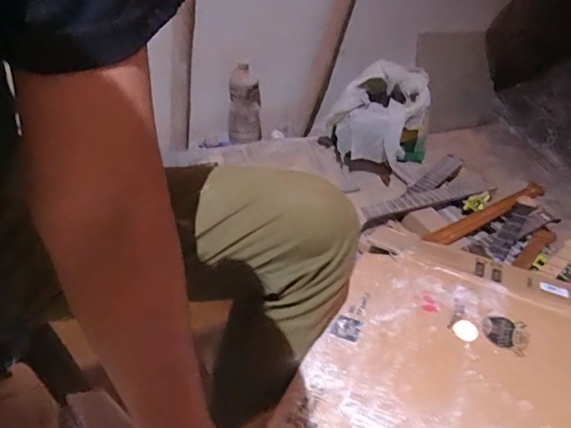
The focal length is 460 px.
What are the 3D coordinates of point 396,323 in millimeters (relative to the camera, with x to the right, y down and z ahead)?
(146, 144, 600)

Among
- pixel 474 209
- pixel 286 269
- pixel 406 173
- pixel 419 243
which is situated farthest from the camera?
pixel 406 173

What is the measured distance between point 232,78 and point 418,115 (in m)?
0.588

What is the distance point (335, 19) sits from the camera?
145.7 centimetres

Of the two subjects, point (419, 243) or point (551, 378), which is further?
point (419, 243)

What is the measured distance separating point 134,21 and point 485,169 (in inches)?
61.57

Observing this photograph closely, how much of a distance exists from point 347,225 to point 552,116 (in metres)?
1.546

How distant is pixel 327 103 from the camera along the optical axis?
161.7 centimetres

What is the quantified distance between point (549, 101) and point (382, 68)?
722 millimetres

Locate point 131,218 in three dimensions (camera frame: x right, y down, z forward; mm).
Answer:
(-99, 3, 309)

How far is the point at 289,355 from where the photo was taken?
531 mm

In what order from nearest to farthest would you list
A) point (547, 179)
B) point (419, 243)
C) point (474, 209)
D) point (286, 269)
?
1. point (286, 269)
2. point (419, 243)
3. point (474, 209)
4. point (547, 179)

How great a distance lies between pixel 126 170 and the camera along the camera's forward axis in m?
0.296

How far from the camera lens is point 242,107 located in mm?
1498

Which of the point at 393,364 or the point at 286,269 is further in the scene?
the point at 393,364

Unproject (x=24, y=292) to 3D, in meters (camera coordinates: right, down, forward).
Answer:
(-0.243, 0.074, 0.455)

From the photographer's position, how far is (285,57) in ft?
4.688

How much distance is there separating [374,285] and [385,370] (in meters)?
0.139

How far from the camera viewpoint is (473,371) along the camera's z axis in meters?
0.556

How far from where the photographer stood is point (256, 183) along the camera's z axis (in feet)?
1.619

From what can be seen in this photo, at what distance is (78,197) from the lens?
0.300 meters

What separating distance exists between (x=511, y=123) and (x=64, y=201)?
1.914 meters
